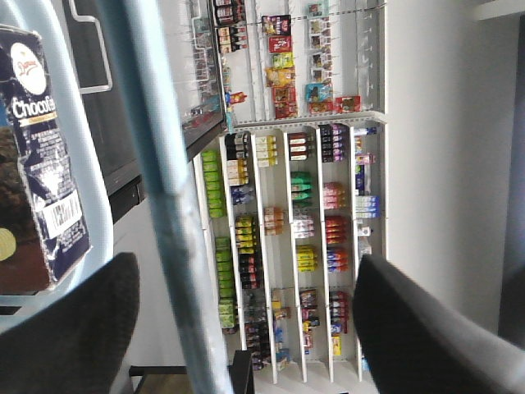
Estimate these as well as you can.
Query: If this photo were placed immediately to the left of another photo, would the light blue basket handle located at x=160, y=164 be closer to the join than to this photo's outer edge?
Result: no
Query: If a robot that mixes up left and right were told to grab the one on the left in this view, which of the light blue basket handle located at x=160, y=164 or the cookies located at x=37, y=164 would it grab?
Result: the light blue basket handle
